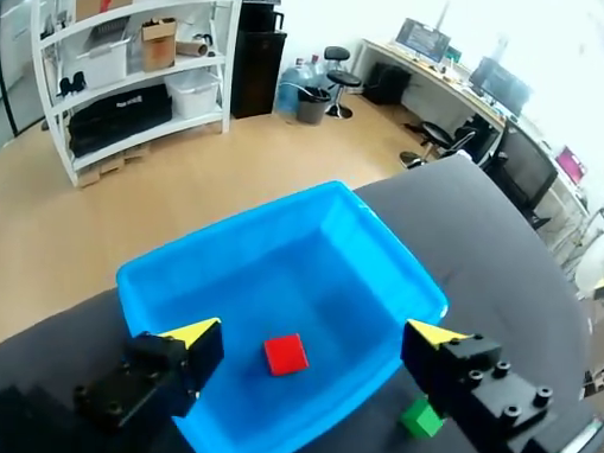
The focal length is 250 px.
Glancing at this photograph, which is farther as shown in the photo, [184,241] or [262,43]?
[262,43]

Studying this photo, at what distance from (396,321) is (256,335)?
0.144m

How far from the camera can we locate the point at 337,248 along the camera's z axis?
0.927ft

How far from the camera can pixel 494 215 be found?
1.384ft

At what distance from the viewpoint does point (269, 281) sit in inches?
9.57

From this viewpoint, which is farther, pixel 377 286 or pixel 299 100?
pixel 299 100

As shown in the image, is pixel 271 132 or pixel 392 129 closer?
pixel 271 132

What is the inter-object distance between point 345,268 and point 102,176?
159.8 centimetres

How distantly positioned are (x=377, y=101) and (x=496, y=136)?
4.411 feet

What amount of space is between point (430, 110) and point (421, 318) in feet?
9.348

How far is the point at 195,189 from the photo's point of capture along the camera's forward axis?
48.72 inches

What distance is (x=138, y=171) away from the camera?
4.043 feet

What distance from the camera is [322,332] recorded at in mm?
221

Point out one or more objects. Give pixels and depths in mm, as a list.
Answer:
- red cube (285, 356): 174 mm

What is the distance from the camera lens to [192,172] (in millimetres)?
1308

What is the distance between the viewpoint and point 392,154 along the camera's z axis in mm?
1861

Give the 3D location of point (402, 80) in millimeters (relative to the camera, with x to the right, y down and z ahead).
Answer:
(1115, -1662, 2297)

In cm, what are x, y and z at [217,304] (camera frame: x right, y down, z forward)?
(-7.9, 7.2, 21.6)
